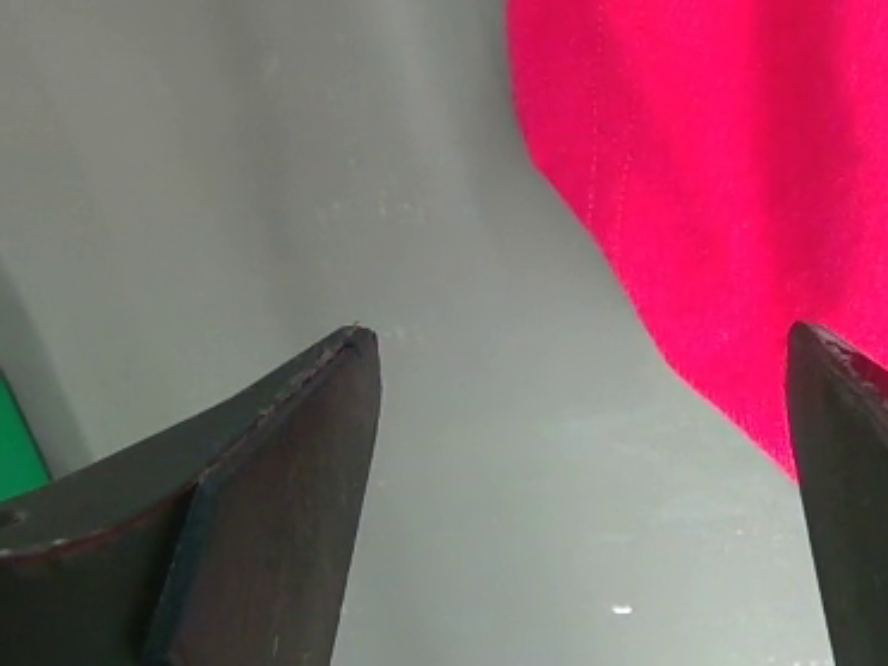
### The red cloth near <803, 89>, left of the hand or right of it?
Right

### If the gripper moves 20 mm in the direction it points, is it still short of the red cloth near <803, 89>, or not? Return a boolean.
True

